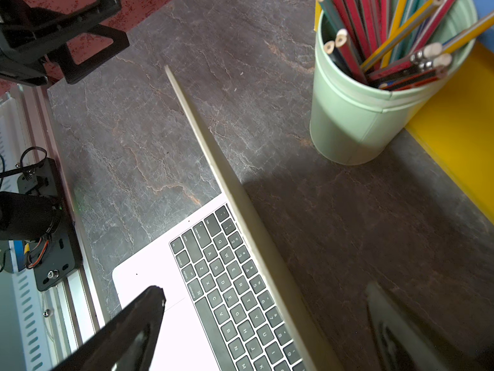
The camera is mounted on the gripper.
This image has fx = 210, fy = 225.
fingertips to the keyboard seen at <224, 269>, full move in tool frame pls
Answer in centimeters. left 4.9, down 13.8, forward 13.5
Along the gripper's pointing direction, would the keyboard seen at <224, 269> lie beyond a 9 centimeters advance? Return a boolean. true
